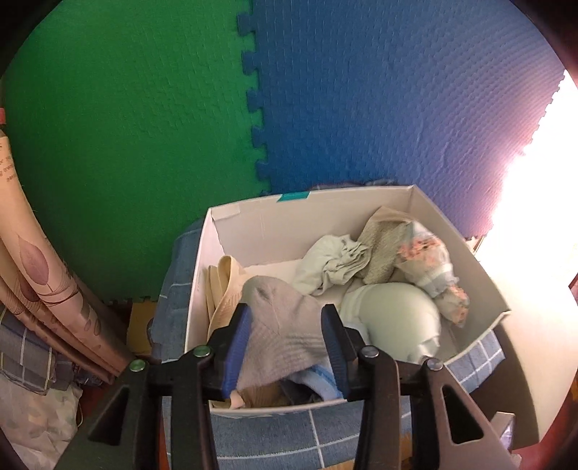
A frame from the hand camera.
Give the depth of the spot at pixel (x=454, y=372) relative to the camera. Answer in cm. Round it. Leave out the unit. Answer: 18
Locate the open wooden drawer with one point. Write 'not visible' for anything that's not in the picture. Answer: not visible
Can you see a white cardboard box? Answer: yes
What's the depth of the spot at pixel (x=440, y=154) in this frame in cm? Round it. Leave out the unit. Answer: 42
